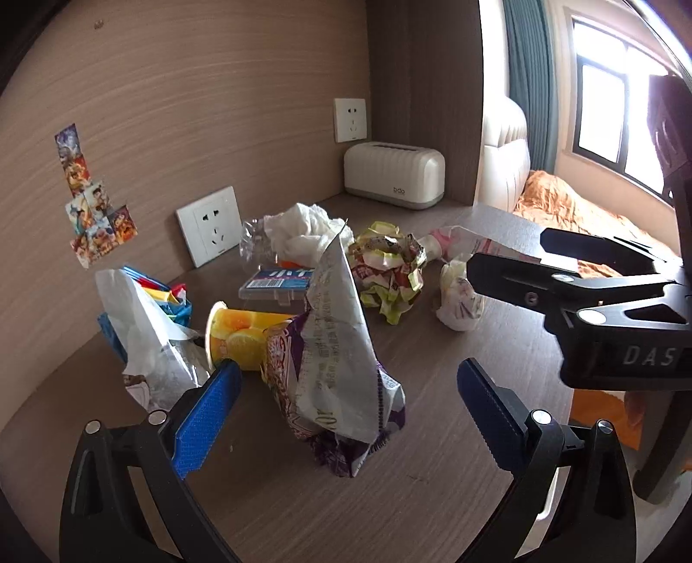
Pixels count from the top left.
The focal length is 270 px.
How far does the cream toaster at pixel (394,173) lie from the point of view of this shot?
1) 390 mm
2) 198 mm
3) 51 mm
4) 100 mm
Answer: 1
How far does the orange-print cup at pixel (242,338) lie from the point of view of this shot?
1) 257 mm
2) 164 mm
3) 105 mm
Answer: 2
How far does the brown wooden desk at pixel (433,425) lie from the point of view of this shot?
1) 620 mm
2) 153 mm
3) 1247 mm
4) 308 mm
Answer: 2
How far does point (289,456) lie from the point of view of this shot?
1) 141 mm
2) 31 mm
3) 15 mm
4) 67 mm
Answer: 1
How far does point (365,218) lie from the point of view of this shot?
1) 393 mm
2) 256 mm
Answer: 1
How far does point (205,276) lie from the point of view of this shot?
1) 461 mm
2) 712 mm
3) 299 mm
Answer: 3
